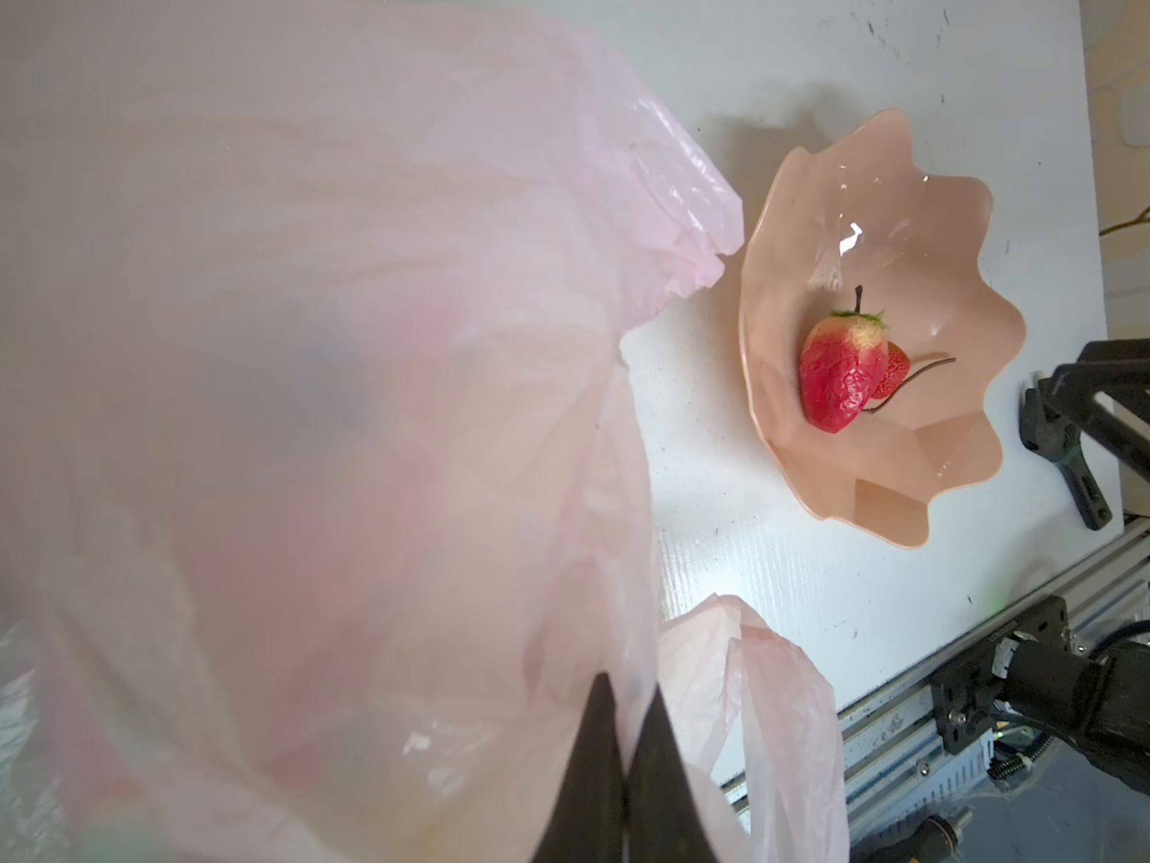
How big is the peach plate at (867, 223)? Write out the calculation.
Real size ≈ 23.7 cm
Opposite edges: (830, 147), (928, 524)
Apparent size = √((928 − 830)² + (524 − 147)²) = 390 px
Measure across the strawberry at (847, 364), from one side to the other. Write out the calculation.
Real size ≈ 5.5 cm
Opposite edges: (808, 335), (876, 386)
Apparent size = √((876 − 808)² + (386 − 335)²) = 85 px
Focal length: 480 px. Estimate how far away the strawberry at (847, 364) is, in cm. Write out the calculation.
Depth = focal length × real size ÷ apparent size = 480 × 5.5 ÷ 85 = 31.1 cm
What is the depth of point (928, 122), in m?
0.403
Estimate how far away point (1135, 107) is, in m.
0.517
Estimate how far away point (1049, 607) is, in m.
0.466
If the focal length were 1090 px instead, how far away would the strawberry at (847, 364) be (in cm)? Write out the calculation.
Depth = focal length × real size ÷ apparent size = 1090 × 5.5 ÷ 85 = 70.5 cm
